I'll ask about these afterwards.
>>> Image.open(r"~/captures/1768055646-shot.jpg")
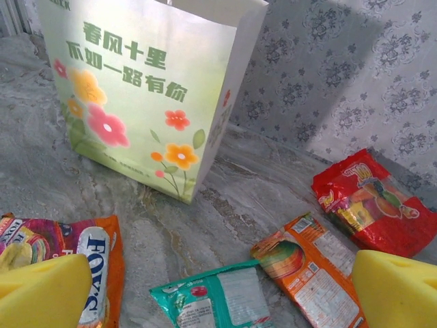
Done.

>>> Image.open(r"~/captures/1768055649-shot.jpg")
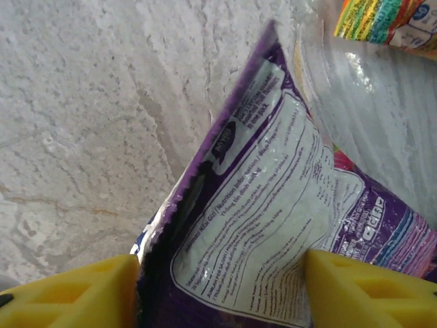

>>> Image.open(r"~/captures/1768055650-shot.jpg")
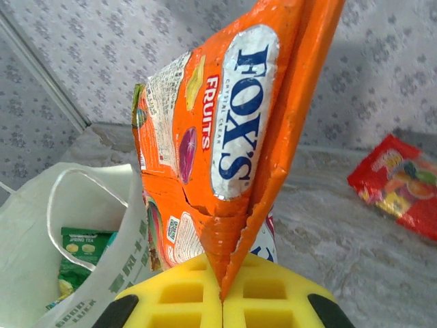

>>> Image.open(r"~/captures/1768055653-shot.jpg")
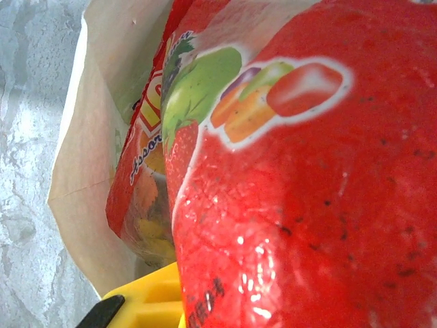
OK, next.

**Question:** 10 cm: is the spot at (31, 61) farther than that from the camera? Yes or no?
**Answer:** Yes.

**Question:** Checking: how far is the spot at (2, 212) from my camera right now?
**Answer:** Approximately 29.9 cm.

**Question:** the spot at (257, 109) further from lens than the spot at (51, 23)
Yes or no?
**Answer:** No.

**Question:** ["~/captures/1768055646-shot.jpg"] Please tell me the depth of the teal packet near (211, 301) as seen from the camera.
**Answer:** Approximately 27.8 cm.

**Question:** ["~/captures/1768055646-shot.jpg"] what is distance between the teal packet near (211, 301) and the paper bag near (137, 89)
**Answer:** Approximately 23.8 cm.

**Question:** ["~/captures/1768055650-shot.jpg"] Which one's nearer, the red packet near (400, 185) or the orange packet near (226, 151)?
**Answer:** The orange packet.

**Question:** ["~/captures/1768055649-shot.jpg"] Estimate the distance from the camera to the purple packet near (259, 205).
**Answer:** Approximately 8.2 cm.

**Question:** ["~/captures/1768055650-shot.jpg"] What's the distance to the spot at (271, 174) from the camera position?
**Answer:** Approximately 6.1 cm.

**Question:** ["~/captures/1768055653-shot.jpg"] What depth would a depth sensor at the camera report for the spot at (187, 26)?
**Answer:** Approximately 9.1 cm.

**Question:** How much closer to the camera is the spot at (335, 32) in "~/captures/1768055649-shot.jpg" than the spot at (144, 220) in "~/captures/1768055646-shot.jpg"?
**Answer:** 28.4 cm.

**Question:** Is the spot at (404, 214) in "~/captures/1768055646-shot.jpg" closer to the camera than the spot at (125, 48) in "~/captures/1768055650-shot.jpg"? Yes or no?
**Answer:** Yes.

